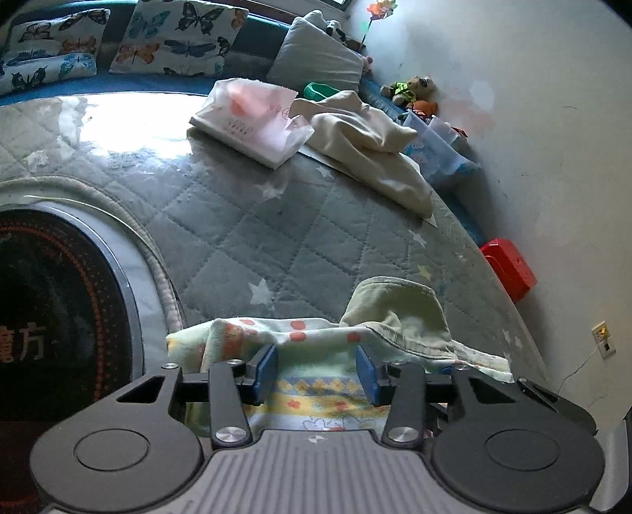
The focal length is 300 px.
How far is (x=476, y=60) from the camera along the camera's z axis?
4.091 ft

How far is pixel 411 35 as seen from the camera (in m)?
1.549

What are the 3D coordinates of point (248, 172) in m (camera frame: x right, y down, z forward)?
(-0.068, -0.087, 0.287)

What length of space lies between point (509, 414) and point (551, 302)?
1.537 meters

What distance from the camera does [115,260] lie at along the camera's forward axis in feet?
0.544

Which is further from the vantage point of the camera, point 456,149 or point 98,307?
point 456,149

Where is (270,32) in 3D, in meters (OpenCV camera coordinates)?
(-0.261, -1.306, 1.327)

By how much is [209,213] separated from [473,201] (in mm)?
1562

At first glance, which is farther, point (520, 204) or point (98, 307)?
point (520, 204)

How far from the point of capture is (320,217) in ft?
0.956

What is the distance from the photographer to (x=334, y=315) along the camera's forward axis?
21.9 centimetres

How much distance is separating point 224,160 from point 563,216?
1486mm

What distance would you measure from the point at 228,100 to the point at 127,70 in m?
1.294

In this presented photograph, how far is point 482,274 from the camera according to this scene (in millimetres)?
397

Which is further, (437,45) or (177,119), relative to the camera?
(437,45)

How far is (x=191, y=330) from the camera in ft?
0.437

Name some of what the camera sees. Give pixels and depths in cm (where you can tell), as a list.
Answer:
- dark round panel (58, 317)
- red stool (510, 267): 104.5 cm
- quilted table (256, 221): 24.7 cm

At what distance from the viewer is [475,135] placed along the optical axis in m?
1.368
